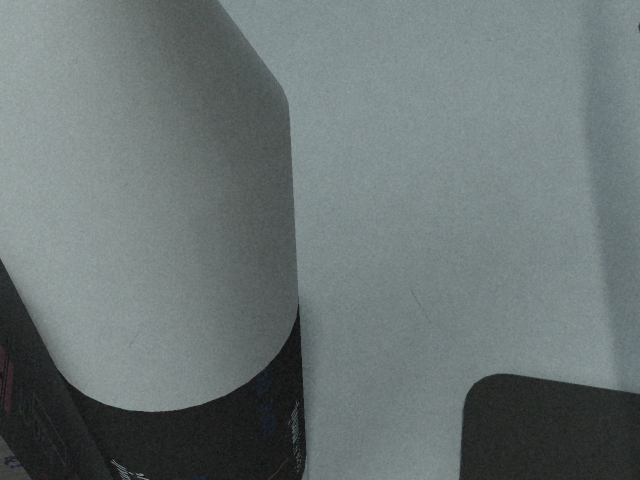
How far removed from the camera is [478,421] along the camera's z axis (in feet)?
1.196

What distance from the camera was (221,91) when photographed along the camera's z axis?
157 mm

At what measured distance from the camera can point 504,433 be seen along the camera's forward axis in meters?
0.360

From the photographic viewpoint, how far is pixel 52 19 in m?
0.138

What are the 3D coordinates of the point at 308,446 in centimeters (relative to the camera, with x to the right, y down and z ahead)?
(-0.6, 11.2, 36.6)

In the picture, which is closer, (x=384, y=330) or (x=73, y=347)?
(x=73, y=347)

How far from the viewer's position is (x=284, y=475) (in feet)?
0.922

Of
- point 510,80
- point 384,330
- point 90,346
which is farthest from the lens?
point 510,80

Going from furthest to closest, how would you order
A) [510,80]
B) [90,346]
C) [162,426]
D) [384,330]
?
[510,80]
[384,330]
[162,426]
[90,346]

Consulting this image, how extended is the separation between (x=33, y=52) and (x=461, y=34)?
0.592m

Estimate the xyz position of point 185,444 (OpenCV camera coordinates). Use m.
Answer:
(-0.045, 0.068, 0.224)

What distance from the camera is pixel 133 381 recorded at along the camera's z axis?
0.196 metres

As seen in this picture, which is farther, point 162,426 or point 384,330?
point 384,330

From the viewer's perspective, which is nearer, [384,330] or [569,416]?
[569,416]

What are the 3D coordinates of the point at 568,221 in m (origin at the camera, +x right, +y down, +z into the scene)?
(0.179, -0.013, 0.486)

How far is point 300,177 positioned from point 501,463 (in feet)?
0.861

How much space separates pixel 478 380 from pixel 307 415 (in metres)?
0.102

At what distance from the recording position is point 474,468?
0.346 metres

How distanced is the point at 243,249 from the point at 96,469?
0.198 m

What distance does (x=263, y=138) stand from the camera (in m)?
0.168

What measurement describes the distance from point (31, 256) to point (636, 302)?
0.386 meters

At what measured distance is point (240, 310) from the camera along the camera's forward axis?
190mm

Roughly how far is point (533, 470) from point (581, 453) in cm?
2.8
